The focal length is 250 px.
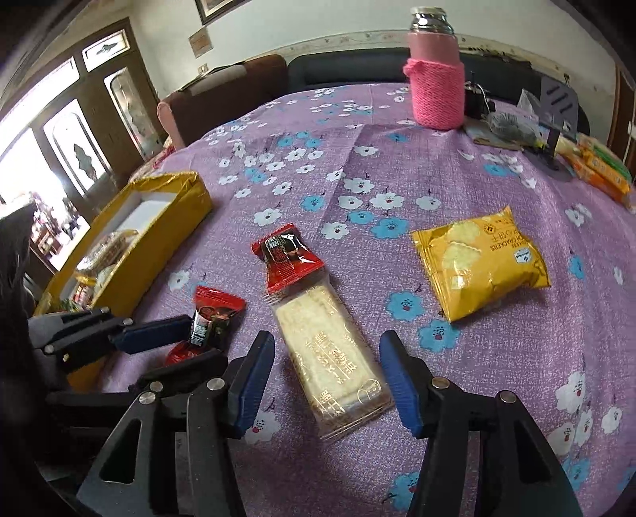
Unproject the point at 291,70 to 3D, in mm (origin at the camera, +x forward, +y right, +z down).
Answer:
(1176, -215, -1308)

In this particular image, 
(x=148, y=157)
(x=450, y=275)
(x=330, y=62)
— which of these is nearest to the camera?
(x=450, y=275)

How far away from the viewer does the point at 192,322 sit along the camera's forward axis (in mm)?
136

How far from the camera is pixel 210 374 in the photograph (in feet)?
0.379

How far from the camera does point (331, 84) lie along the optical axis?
44.39 inches

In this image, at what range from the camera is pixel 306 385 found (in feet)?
0.356

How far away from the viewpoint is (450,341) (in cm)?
11.4

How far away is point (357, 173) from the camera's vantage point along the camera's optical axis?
0.217 metres

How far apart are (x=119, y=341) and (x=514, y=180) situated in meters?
0.346

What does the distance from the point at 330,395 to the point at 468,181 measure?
205 millimetres

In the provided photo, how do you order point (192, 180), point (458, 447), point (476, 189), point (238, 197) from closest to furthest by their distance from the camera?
point (458, 447) < point (476, 189) < point (192, 180) < point (238, 197)

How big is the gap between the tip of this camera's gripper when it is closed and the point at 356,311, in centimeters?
2.4

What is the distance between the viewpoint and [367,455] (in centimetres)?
8.9

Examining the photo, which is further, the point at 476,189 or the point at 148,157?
the point at 148,157

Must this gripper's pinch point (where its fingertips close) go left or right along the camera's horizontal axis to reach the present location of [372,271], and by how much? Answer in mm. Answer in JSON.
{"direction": "right", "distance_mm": 29}

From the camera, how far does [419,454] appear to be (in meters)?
0.084

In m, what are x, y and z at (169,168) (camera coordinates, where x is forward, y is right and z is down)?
(0.337, -0.270, -0.183)

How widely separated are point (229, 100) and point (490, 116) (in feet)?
4.743

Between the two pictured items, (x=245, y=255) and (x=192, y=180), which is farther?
(x=192, y=180)

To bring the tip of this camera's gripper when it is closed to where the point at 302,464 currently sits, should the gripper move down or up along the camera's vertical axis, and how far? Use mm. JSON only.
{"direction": "down", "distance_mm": 56}

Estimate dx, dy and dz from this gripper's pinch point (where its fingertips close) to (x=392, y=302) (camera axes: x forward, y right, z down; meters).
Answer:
(0.007, 0.038, -0.019)

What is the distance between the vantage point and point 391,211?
0.588ft

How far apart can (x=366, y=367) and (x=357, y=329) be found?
23 mm

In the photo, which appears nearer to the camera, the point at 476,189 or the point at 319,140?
the point at 476,189

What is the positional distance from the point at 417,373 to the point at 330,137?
0.279 metres

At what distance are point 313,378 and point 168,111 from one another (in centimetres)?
143.4

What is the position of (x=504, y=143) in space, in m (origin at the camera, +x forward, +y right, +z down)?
(0.219, 0.234, -0.168)
